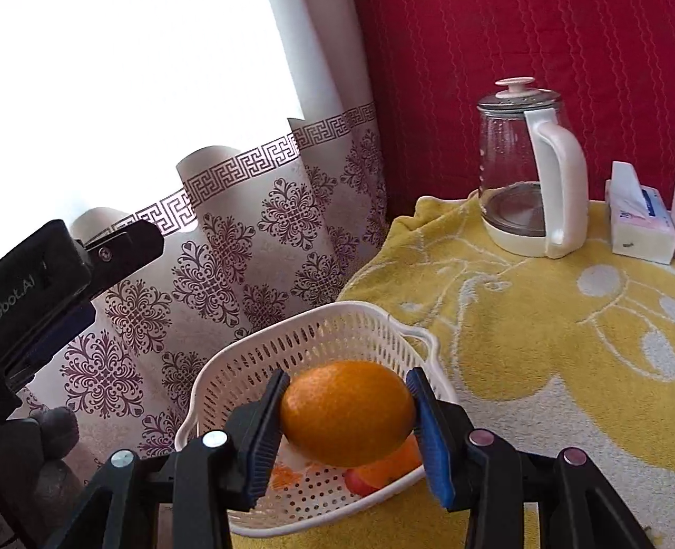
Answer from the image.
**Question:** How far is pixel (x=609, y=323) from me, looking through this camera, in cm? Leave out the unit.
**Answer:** 21.9

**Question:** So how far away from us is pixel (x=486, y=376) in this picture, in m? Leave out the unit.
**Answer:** 0.237

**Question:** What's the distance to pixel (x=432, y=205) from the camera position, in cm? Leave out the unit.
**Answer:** 44.6

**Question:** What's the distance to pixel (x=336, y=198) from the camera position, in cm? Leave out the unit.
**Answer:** 74.2

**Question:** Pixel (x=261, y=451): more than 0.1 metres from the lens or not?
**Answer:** no

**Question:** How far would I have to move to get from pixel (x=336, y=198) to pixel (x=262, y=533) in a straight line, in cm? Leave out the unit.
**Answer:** 69.5

